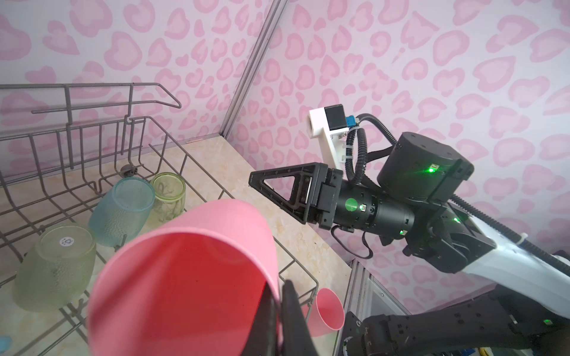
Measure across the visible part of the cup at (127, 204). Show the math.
Physical span ≈ 12.0 cm
Endpoints: (101, 244), (143, 180)
Span in pixels = √((143 − 101)² + (244 − 180)²) = 77 px
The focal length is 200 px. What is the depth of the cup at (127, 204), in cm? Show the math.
Distance from the camera = focal length × physical span ÷ span in pixels = 200 × 12.0 ÷ 77 = 31.2 cm
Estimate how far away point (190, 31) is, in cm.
48.5
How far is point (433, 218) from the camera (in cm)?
23.1
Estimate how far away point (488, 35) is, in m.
0.46
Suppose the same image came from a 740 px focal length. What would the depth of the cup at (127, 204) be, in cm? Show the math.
Distance from the camera = focal length × physical span ÷ span in pixels = 740 × 12.0 ÷ 77 = 115.3 cm
